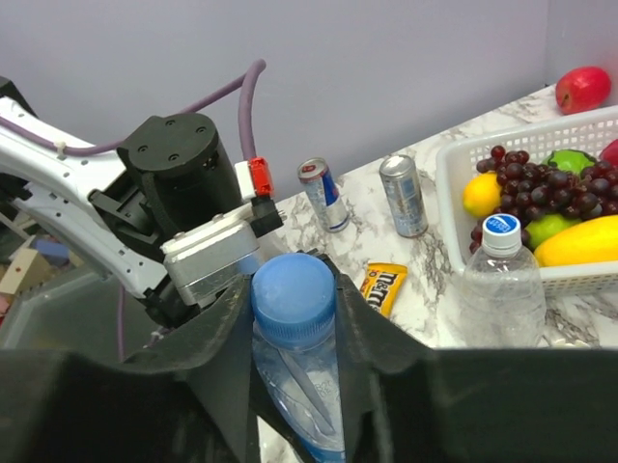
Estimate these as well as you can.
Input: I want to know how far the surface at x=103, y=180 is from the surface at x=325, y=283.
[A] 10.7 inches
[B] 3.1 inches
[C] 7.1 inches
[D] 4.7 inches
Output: [A] 10.7 inches
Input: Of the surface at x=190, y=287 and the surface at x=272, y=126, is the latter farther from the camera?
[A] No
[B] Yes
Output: [B] Yes
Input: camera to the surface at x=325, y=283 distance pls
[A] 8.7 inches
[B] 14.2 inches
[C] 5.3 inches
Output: [C] 5.3 inches
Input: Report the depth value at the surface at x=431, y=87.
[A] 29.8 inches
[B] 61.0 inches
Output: [A] 29.8 inches
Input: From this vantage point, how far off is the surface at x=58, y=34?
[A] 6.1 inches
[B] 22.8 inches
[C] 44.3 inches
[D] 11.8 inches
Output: [B] 22.8 inches
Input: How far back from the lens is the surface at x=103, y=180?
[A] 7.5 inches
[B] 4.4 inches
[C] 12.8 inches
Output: [C] 12.8 inches
